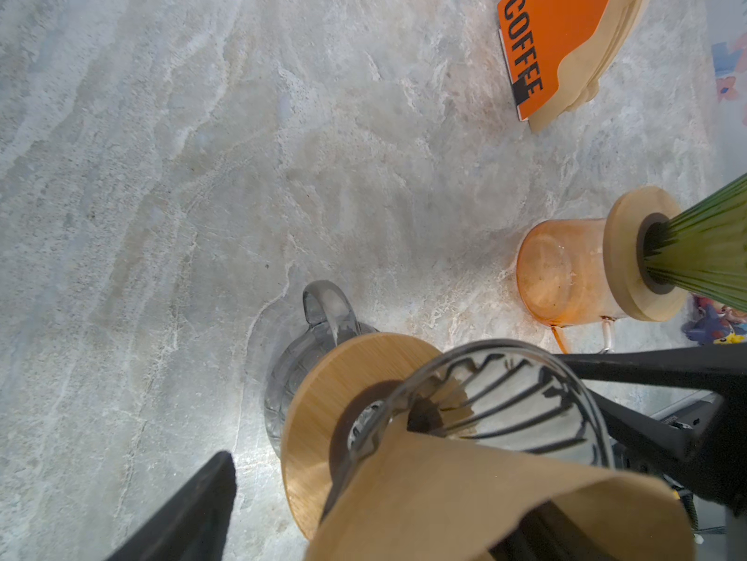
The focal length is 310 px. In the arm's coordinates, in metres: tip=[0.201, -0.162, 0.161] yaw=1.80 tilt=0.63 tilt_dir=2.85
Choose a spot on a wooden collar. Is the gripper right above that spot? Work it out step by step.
Wooden collar: at (329, 393)
Spot straight below the gripper: (322, 418)
Offset right in the picture ≈ 0.003 m
Offset up in the picture ≈ 0.010 m
Picture right, in the arm's axes = (cos(yaw), sin(yaw)) = (cos(1.80), sin(1.80)) = (-0.227, 0.974)
Picture up, in the arm's axes = (-sin(yaw), cos(yaw)) = (-0.974, -0.227)
Move = offset right × picture right + offset up × picture up = 0.003 × (-0.227, 0.974) + 0.010 × (-0.974, -0.227) = (-0.010, 0.001) m
Target = tip + move = (0.201, -0.162) + (-0.010, 0.001) = (0.191, -0.161) m
Distance to move = √((-0.010)² + 0.001²) = 0.010 m
Lined up (within 0.02 m)? 0.010 < 0.02, so yes
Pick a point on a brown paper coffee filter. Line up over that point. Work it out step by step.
Brown paper coffee filter: at (480, 500)
Spot straight below the gripper: (322, 418)
Offset right in the picture ≈ 0.016 m
Offset up in the picture ≈ 0.006 m, after correcting for the viewing angle (in raw pixels, the point is below the landing spot)
Picture right, in the arm's axes = (cos(yaw), sin(yaw)) = (cos(1.80), sin(1.80)) = (-0.227, 0.974)
Picture up, in the arm's axes = (-sin(yaw), cos(yaw)) = (-0.974, -0.227)
Move = offset right × picture right + offset up × picture up = 0.016 × (-0.227, 0.974) + 0.006 × (-0.974, -0.227) = (-0.009, 0.014) m
Target = tip + move = (0.201, -0.162) + (-0.009, 0.014) = (0.192, -0.148) m
Distance to move = √((-0.009)² + 0.014²) = 0.017 m
Already lined up (within 0.02 m)? 0.017 < 0.02, so yes
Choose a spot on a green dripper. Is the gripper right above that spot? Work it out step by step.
Green dripper: at (707, 262)
Spot straight below the gripper: (322, 418)
Offset right in the picture ≈ 0.242 m
Offset up in the picture ≈ 0.072 m
Picture right, in the arm's axes = (cos(yaw), sin(yaw)) = (cos(1.80), sin(1.80)) = (-0.227, 0.974)
Picture up, in the arm's axes = (-sin(yaw), cos(yaw)) = (-0.974, -0.227)
Move = offset right × picture right + offset up × picture up = 0.242 × (-0.227, 0.974) + 0.072 × (-0.974, -0.227) = (-0.125, 0.219) m
Target = tip + move = (0.201, -0.162) + (-0.125, 0.219) = (0.076, 0.057) m
Distance to move = √((-0.125)² + 0.219²) = 0.252 m
Lined up (within 0.02 m)? 0.252 ≥ 0.02, so no
